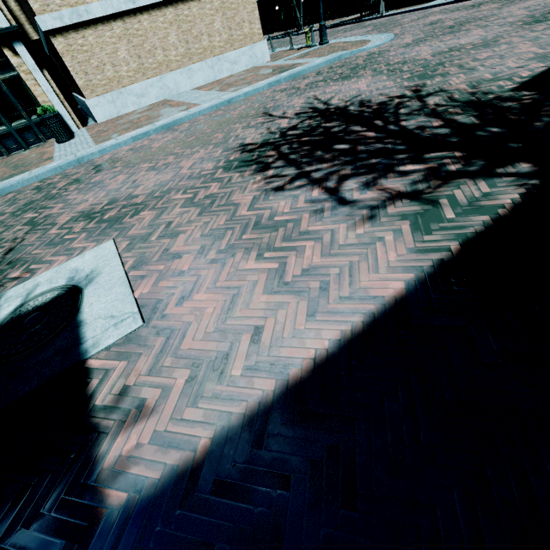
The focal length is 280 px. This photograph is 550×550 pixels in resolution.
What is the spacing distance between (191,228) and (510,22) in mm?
12214

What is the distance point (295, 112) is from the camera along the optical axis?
671 cm

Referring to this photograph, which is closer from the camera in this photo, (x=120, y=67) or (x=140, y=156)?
(x=140, y=156)

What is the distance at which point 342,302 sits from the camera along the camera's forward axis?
2.25 m

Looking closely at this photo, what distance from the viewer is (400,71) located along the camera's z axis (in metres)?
7.28

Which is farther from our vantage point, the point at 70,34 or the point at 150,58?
the point at 150,58

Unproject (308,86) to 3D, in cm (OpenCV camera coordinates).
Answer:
(102, -584, 852)

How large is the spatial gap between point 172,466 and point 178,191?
4.18 meters

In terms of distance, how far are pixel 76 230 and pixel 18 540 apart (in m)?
4.09

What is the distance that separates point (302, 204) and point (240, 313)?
5.84 ft

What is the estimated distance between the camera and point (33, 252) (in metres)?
4.27

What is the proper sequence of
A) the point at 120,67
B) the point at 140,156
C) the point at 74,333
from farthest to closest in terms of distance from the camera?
the point at 120,67, the point at 140,156, the point at 74,333

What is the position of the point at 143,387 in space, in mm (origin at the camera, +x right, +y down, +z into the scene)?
(-997, 853, 2092)

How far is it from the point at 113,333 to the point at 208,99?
10.3 meters

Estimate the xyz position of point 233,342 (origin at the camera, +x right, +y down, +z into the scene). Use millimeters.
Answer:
(-334, 541, 2205)

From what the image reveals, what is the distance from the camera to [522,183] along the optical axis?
283cm

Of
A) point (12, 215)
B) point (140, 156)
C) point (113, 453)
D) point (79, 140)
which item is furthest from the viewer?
point (79, 140)

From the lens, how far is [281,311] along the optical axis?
2320mm

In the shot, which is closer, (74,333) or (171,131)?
(74,333)

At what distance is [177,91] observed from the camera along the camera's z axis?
521 inches

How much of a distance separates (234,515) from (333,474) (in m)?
0.55

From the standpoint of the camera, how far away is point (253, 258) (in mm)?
2926

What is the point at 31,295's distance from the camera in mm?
3375
